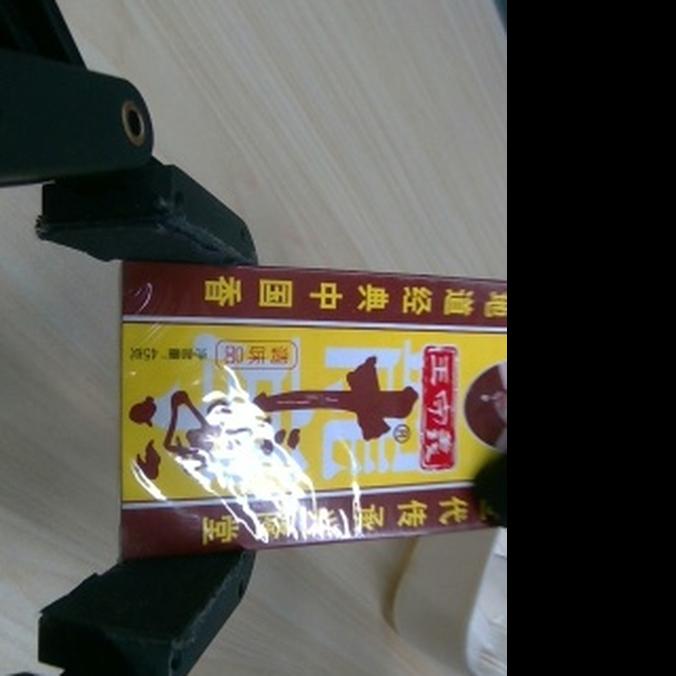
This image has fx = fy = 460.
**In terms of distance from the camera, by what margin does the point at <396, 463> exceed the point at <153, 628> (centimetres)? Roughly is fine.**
3

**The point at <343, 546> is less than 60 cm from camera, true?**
Yes.

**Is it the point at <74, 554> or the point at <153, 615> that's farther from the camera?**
point at <74, 554>

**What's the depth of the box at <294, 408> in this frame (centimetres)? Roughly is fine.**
9

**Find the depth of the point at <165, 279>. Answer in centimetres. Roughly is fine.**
8

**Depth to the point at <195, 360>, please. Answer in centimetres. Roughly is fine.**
8

